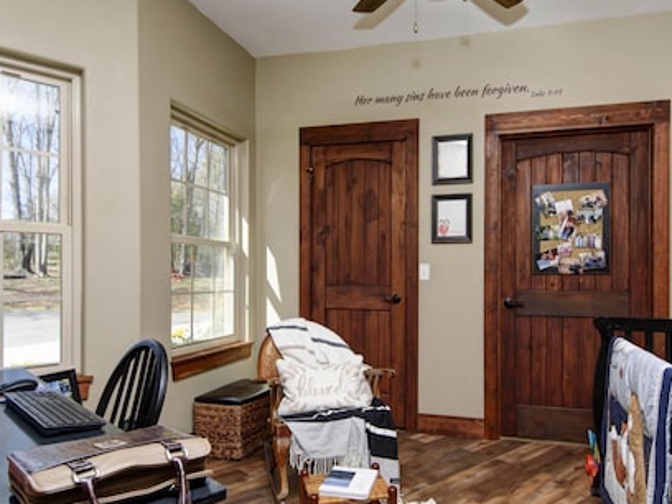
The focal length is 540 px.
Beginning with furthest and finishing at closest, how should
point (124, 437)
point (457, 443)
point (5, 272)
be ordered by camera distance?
point (457, 443) → point (5, 272) → point (124, 437)

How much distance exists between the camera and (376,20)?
3589 millimetres

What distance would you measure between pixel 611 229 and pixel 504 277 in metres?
0.75

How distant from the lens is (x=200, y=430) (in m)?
3.29

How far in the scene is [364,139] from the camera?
12.9ft

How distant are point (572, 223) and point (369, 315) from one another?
1.52 metres

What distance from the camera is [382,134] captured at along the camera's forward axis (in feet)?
12.8

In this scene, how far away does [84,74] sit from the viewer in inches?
113

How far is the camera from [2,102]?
106 inches

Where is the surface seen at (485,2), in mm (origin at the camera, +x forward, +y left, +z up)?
(3298, -908, 1505)

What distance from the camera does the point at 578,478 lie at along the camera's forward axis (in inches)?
111

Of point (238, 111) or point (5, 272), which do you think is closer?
point (5, 272)

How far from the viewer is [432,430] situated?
12.0 feet

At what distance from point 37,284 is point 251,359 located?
1691 millimetres

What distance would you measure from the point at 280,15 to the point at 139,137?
4.26ft

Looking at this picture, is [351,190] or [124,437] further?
[351,190]

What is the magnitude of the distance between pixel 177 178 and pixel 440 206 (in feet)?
5.71

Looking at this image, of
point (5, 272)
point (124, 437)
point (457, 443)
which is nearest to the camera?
point (124, 437)

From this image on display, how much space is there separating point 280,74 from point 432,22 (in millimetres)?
1223

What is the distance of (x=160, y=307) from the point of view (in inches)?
123

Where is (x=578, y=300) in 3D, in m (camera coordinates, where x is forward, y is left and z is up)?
(3.46, -1.61, -0.32)

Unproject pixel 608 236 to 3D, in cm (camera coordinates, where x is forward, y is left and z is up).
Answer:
(343, -178, 10)

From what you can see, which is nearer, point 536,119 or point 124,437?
point 124,437
